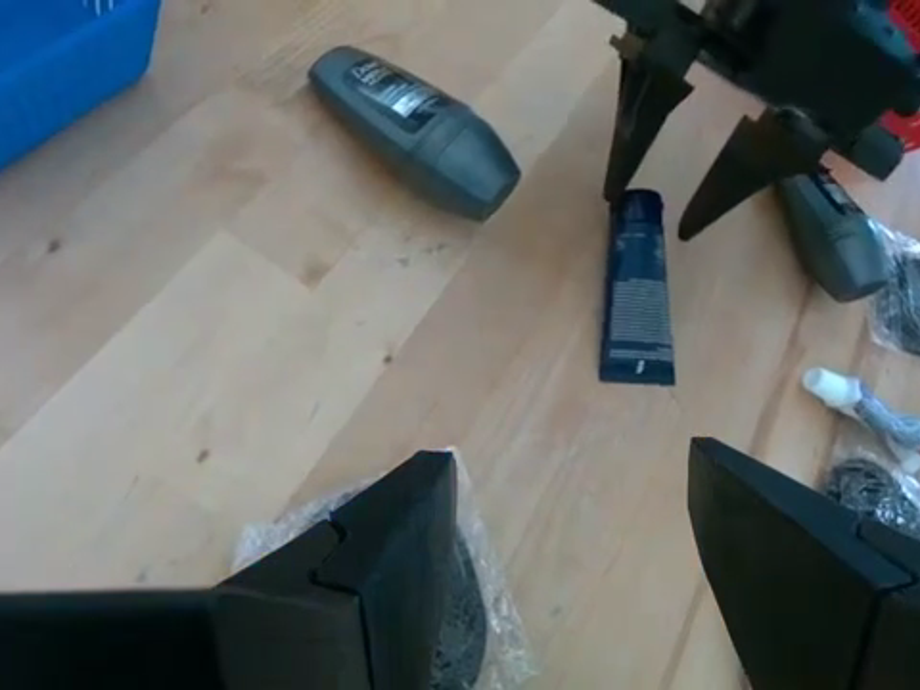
Input: Going by the picture, should the white cap at pixel column 827, row 384 be shifted left or right to make it less off-centre?
Output: left
Input: If you stood opposite the camera facing the lens, which side is the blue bin at pixel column 81, row 60 on, left or right?
Output: right
